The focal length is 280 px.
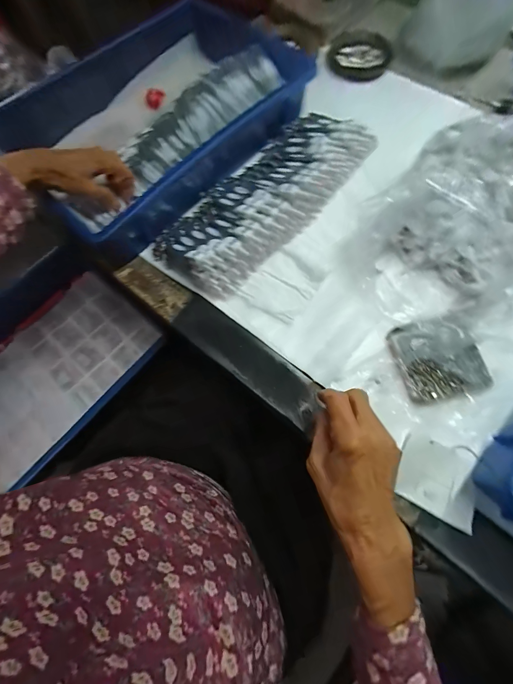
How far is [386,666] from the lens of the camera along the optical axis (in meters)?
0.186

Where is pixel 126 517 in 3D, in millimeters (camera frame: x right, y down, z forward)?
(-124, 168, 266)

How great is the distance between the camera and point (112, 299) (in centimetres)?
57.5

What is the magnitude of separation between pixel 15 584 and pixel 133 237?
14.89 inches

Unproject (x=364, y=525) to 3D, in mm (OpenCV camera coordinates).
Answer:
(76, 129, 195)

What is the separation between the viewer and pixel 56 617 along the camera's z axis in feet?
0.542

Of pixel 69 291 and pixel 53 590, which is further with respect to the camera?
pixel 69 291

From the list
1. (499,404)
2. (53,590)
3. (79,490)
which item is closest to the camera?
(53,590)

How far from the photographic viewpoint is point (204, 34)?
543 millimetres

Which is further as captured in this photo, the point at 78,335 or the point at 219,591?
the point at 78,335

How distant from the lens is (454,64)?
0.544 m

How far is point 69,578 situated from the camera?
19.3cm

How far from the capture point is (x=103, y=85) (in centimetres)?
49.0

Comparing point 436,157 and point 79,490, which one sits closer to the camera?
point 79,490

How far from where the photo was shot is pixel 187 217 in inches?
15.67

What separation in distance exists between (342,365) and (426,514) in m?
0.177

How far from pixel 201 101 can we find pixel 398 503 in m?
0.600

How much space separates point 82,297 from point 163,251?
32.0cm

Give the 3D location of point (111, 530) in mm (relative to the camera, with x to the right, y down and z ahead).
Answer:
(-130, 169, 248)

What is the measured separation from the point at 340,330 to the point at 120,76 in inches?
22.35

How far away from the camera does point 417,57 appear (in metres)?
0.566

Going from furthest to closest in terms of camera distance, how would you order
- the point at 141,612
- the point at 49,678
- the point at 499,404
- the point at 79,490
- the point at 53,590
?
the point at 499,404 > the point at 79,490 > the point at 141,612 > the point at 53,590 > the point at 49,678

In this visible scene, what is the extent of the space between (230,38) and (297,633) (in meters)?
1.068
